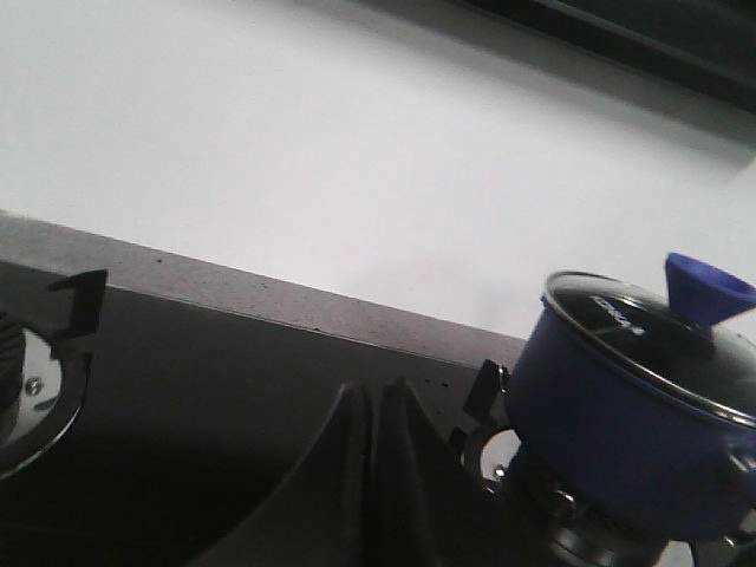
- If I wanted my jaws lined up with the blue knob, how far would I slide sideways?
- For the fingers to line up with the blue knob, the hand should shift 18.5 centimetres right.
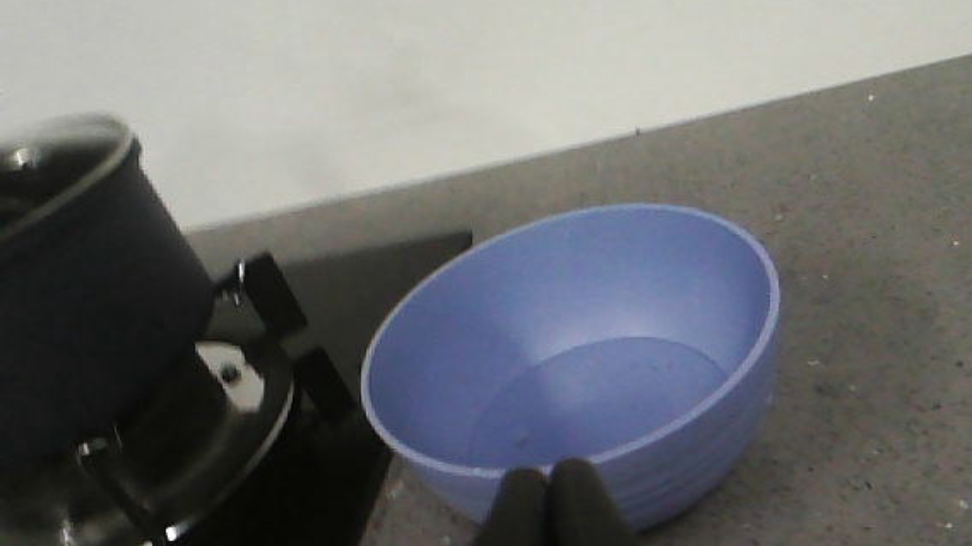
- If I wanted my jaws lined up with the blue bowl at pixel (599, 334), how far would I slide sideways?
- For the fingers to line up with the blue bowl, the hand should shift 2.3 centimetres right.
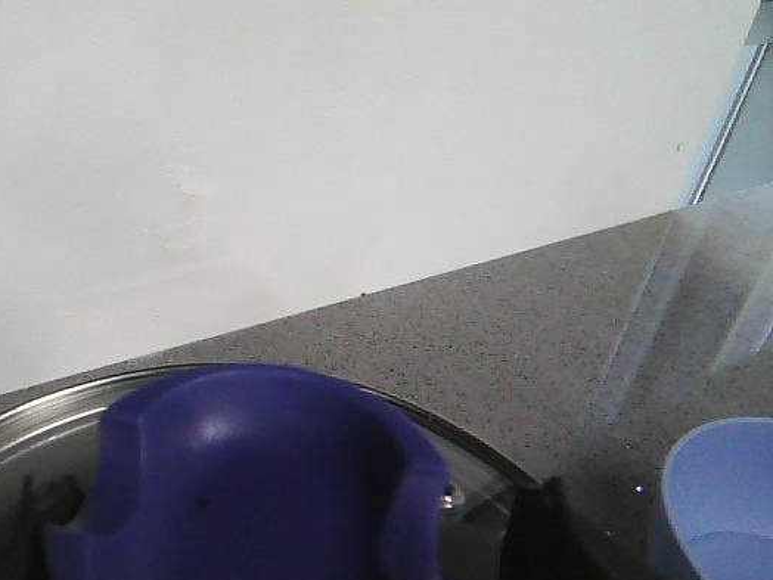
- If I wanted my jaws lined up with the light blue bowl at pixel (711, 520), how far would I slide sideways?
- For the fingers to line up with the light blue bowl, the hand should shift 18.7 centimetres right.
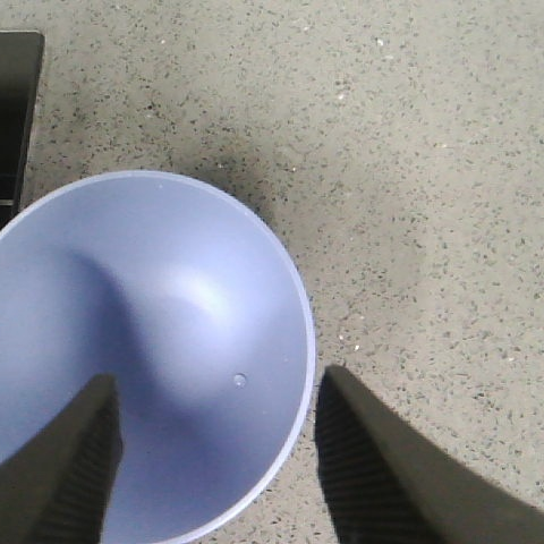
- If I wanted my jaws lined up with the light blue bowl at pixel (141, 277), how far would I slide sideways?
- For the fingers to line up with the light blue bowl, the hand should shift 4.0 centimetres left.
